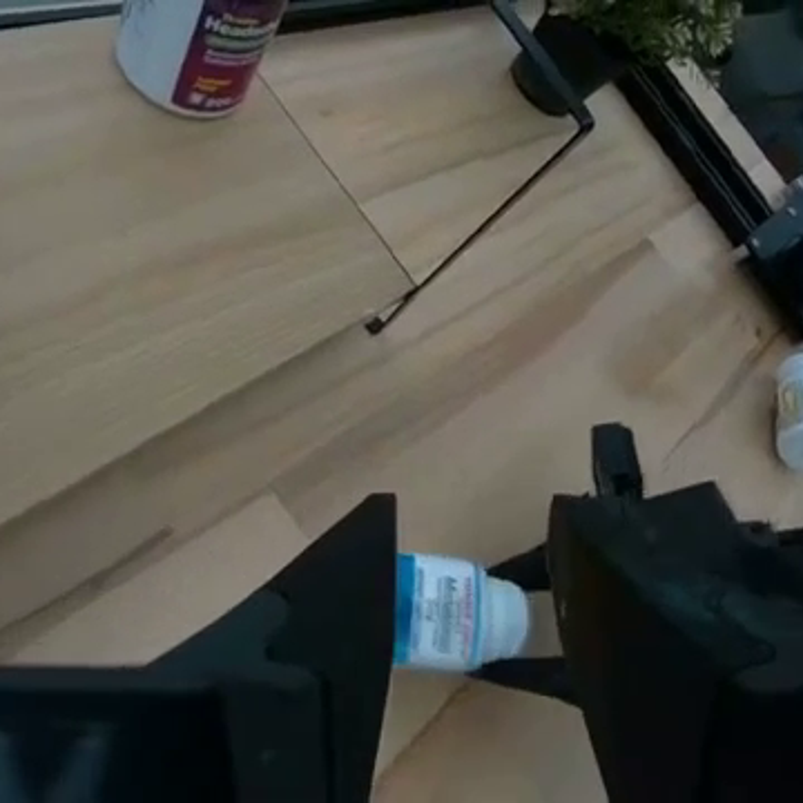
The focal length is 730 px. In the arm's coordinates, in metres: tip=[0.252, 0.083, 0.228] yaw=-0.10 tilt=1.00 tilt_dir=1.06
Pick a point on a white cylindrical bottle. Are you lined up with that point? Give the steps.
White cylindrical bottle: pixel (462, 612)
Spot straight below the gripper: (134, 718)
Error right in the picture ≈ 0.117 m
Error up in the picture ≈ 0.044 m
Picture right, in the arm's axes = (cos(yaw), sin(yaw)) = (cos(-0.10), sin(-0.10)) = (0.995, -0.100)
Picture up, in the arm's axes = (-sin(yaw), cos(yaw)) = (0.100, 0.995)
Move = error right × picture right + error up × picture up = 0.117 × (0.995, -0.100) + 0.044 × (0.100, 0.995) = (0.121, 0.032) m
Target = tip + move = (0.252, 0.083) + (0.121, 0.032) = (0.373, 0.115) m
Length of the move = √(0.121² + 0.032²) = 0.125 m
Lined up (within 0.02 m)? 0.125 ≥ 0.02, so no
